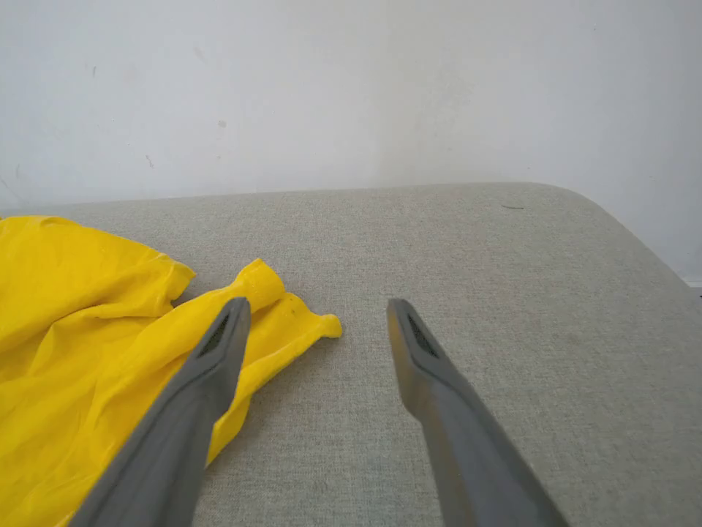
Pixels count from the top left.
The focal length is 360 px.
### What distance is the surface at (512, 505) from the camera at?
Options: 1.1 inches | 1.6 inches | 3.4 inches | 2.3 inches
2.3 inches

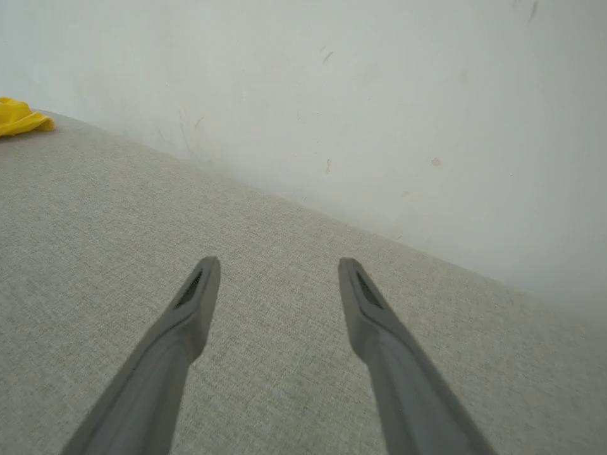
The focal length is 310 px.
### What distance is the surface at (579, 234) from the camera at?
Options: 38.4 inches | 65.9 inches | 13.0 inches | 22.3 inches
13.0 inches

